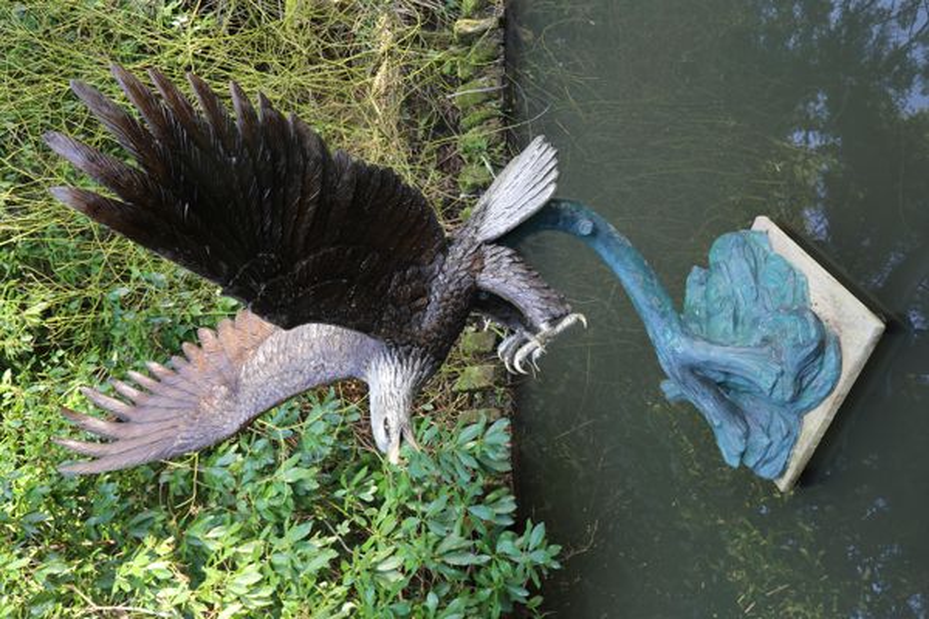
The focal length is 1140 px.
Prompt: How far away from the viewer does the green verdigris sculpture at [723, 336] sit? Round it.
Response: 240cm

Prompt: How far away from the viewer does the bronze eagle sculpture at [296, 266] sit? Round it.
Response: 186cm

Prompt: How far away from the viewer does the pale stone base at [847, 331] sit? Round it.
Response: 225cm

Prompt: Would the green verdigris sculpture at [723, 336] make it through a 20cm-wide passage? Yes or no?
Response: no

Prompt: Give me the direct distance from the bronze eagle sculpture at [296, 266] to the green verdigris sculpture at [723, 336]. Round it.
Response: 99cm

